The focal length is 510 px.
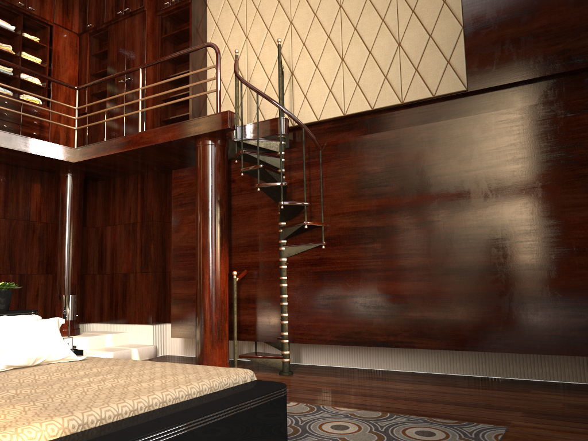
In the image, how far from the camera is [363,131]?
5129 millimetres

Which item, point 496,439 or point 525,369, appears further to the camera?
point 525,369

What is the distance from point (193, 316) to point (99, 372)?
264 centimetres

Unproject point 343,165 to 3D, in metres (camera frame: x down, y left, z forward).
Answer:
(-0.48, -0.44, 4.47)

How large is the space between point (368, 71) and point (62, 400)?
4123 mm

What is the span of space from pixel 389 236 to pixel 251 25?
319 cm

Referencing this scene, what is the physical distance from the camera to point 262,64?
575cm

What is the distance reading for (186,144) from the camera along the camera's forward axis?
5.05 metres

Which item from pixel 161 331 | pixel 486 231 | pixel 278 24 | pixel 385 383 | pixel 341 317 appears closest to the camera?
pixel 486 231

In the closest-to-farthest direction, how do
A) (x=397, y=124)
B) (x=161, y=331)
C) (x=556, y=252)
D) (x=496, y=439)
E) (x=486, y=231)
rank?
(x=496, y=439)
(x=556, y=252)
(x=486, y=231)
(x=397, y=124)
(x=161, y=331)

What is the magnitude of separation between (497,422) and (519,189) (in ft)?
5.49

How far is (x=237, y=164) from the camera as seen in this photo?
5.09 m

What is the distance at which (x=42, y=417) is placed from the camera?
5.58 ft

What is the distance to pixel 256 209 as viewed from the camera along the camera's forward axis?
4911 mm

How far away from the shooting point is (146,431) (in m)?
1.68

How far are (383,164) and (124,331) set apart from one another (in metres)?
3.83

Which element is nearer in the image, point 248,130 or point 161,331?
point 248,130

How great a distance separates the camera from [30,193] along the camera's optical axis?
590cm

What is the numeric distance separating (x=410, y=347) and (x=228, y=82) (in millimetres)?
3693

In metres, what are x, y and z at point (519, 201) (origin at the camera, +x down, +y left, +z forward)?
(-0.14, -1.64, 3.70)

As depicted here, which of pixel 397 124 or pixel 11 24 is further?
pixel 11 24

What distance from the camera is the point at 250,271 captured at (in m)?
4.88

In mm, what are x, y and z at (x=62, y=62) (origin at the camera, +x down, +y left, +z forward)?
(-2030, 2983, 6557)
